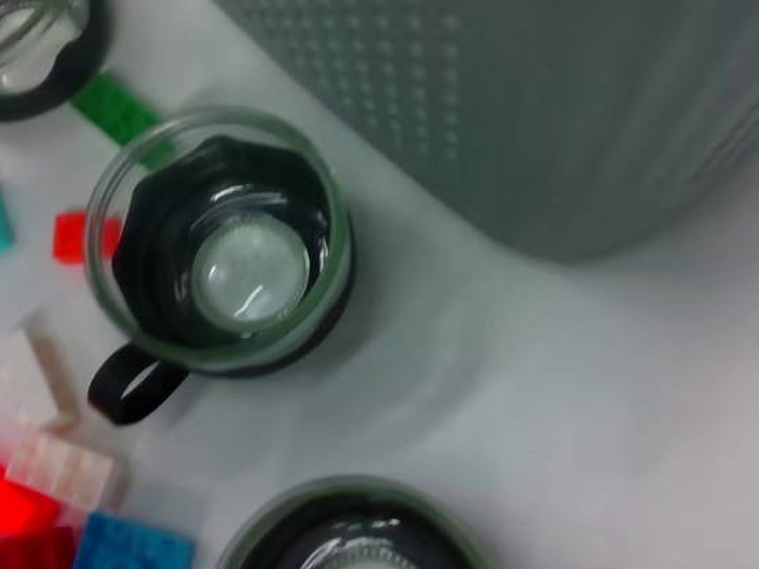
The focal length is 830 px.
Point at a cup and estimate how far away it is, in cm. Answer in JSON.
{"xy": [226, 281], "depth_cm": 27.4}
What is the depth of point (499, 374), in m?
0.25
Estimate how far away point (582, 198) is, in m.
0.20
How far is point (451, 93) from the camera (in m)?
0.19
